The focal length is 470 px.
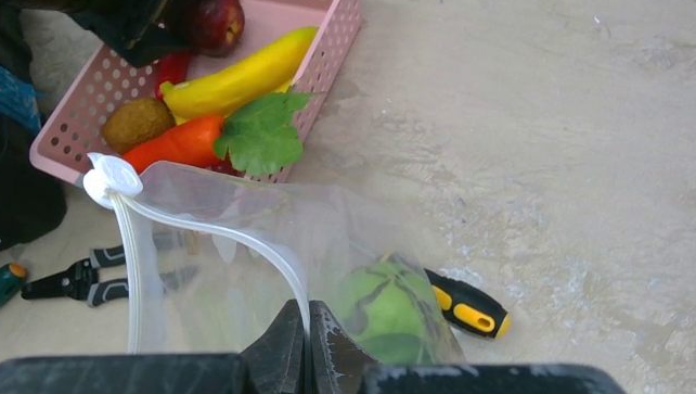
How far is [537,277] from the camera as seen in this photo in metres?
0.372

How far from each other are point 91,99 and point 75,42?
0.606 ft

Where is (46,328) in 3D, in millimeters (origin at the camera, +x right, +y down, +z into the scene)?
(-280, 122, 414)

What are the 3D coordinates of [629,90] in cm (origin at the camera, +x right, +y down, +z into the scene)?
(24.3, -9.2, 42.2)

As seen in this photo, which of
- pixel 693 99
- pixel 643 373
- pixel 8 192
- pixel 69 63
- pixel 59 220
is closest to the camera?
pixel 643 373

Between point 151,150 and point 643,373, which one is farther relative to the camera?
point 151,150

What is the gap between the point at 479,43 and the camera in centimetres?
46.4

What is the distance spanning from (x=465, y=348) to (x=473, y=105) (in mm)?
214

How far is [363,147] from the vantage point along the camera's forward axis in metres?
0.438

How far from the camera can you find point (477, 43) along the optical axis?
46.4 centimetres

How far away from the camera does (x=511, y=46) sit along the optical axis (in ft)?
1.501

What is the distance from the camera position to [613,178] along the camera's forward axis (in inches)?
15.51

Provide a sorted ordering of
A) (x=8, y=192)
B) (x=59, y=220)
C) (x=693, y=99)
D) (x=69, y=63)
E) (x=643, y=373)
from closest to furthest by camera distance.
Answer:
(x=643, y=373), (x=8, y=192), (x=693, y=99), (x=59, y=220), (x=69, y=63)

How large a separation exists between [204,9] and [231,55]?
0.231 ft

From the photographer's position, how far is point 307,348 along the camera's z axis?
0.104 meters

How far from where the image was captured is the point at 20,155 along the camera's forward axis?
38.0 centimetres

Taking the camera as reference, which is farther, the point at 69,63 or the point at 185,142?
the point at 69,63

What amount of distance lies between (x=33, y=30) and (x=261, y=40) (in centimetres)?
32.6

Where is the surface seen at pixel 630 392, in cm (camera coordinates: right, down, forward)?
(19.2, 13.3, 33.5)

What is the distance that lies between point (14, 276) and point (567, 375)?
0.508m

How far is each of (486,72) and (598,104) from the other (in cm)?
10.0

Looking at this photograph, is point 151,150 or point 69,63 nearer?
point 151,150

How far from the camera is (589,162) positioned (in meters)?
0.402
